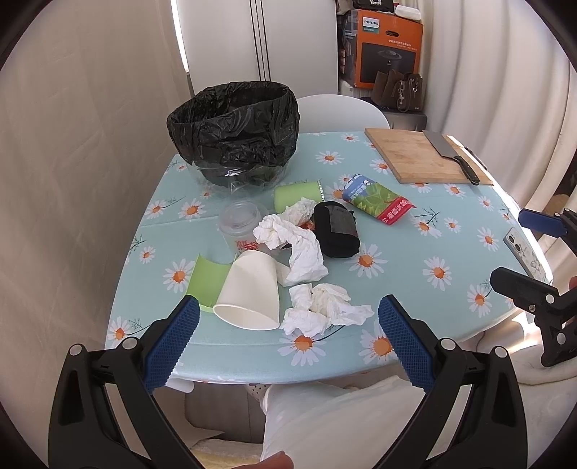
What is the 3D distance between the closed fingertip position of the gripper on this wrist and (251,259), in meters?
0.161

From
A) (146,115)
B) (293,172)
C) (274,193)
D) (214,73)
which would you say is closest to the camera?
(274,193)

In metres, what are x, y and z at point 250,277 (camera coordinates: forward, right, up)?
(0.273, -0.048, -0.053)

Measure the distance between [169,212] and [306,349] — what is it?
1.268 feet

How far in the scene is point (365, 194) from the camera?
370 mm

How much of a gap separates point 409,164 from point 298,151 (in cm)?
28.2

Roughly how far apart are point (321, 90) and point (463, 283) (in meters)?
1.487

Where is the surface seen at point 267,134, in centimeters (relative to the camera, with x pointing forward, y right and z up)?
(32.4, -3.2, 15.8)

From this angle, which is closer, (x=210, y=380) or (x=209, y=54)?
(x=210, y=380)

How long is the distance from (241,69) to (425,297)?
154.2 cm

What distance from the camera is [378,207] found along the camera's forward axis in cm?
36.5

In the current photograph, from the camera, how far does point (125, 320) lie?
28.4cm

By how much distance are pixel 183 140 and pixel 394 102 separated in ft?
3.731

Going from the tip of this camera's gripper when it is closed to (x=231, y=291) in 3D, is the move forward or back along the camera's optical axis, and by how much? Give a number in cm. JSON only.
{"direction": "forward", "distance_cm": 11.8}

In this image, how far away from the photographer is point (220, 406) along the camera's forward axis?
73.5cm

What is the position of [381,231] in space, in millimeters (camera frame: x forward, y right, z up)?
(365, 164, 6)

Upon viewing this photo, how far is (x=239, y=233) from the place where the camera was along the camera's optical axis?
302mm

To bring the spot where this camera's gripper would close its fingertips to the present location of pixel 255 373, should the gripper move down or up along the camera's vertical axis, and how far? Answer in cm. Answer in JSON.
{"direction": "down", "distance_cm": 14.1}

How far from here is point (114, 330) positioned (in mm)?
270

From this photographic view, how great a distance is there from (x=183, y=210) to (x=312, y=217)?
10.81 inches

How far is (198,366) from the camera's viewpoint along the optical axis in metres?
0.244

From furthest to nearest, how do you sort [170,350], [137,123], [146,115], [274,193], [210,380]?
[146,115] → [137,123] → [274,193] → [210,380] → [170,350]

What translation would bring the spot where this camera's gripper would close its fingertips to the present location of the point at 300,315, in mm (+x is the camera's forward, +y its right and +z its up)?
(122, 15, -62)

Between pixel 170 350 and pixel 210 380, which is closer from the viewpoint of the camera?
pixel 170 350

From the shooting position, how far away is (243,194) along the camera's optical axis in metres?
0.432

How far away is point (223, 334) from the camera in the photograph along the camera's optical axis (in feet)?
0.898

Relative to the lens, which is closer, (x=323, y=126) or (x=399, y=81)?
(x=323, y=126)
